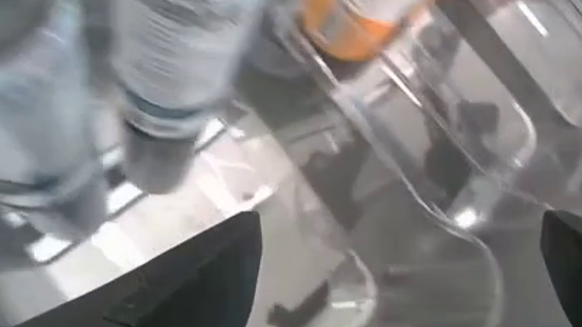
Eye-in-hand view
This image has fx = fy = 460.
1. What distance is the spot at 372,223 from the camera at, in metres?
0.340 metres
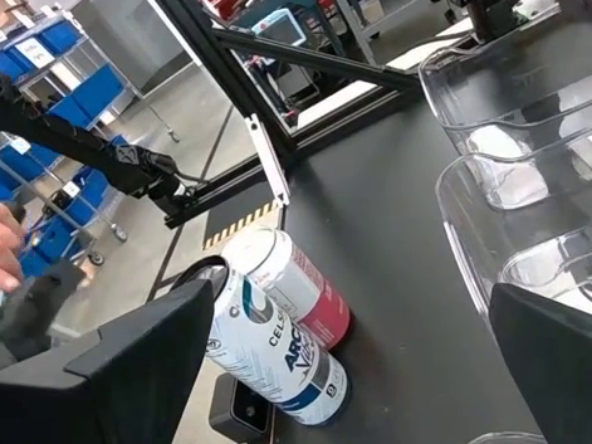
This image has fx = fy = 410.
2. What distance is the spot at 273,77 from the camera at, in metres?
2.674 metres
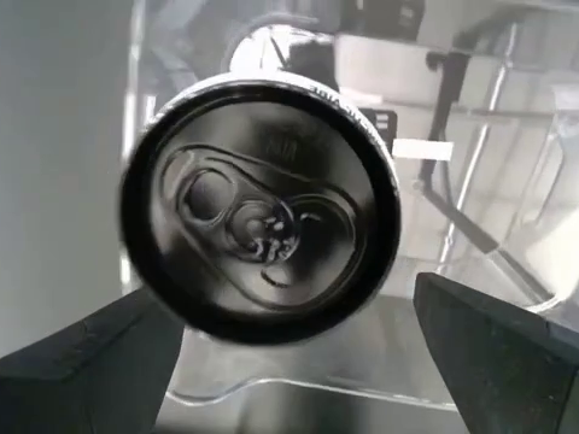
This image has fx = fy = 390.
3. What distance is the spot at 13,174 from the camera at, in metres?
0.253 metres
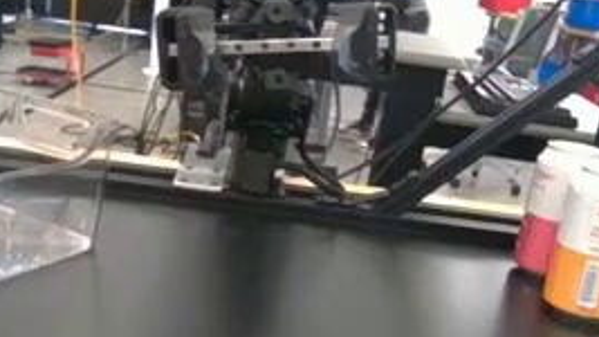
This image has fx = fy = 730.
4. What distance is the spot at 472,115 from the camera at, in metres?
1.075 metres
